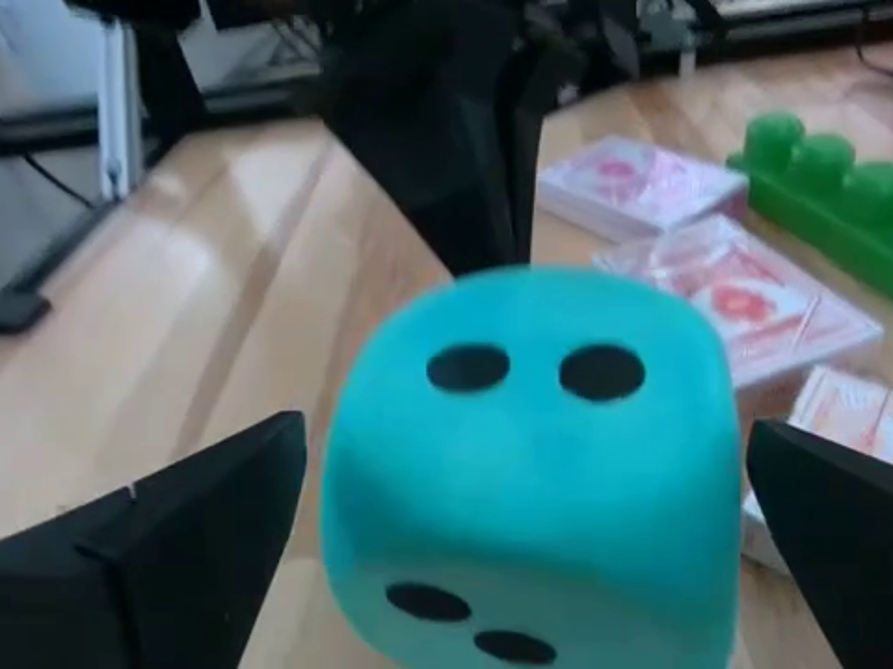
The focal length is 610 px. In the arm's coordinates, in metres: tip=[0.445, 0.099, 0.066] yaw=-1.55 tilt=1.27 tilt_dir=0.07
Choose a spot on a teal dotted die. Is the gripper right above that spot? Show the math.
Teal dotted die: at (594, 471)
Spot straight below the gripper: (532, 440)
Error right in the picture: about 0.010 m
Error up in the picture: about -0.008 m
Picture right, in the arm's axes = (cos(yaw), sin(yaw)) = (cos(-1.55), sin(-1.55)) = (0.021, -1.000)
Picture up, in the arm's axes = (-sin(yaw), cos(yaw)) = (1.000, 0.021)
Move = error right * picture right + error up * picture up = 0.010 * (0.021, -1.000) + (-0.008) * (1.000, 0.021) = (-0.008, -0.010) m
New position = tip + move = (0.445, 0.099) + (-0.008, -0.010) = (0.437, 0.089) m
Distance to move = sqrt((-0.008)^2 + (-0.010)^2) = 0.013 m
Lined up (within 0.02 m)? 0.013 < 0.02, so yes
